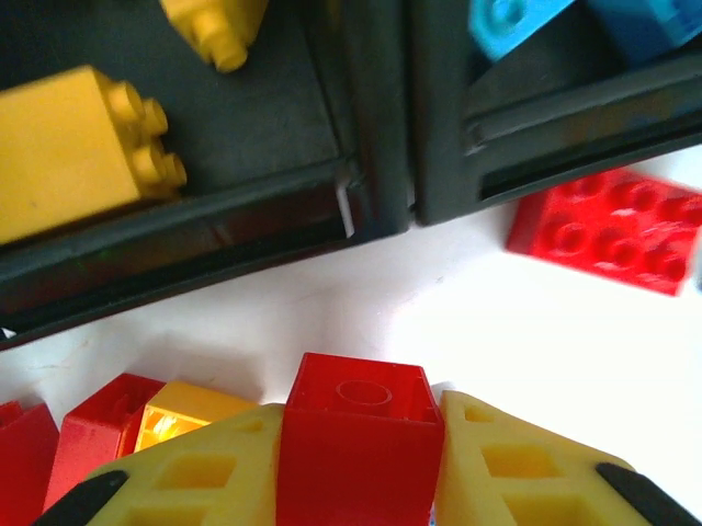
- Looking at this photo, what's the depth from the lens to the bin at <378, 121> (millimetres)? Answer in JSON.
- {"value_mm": 78}
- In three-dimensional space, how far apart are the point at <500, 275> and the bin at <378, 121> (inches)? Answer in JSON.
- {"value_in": 3.3}
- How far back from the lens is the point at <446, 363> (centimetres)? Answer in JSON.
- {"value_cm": 14.6}
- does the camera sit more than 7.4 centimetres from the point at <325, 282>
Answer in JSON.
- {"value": true}
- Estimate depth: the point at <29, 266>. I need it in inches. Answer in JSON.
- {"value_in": 3.7}
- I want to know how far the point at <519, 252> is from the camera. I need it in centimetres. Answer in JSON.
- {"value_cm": 13.2}
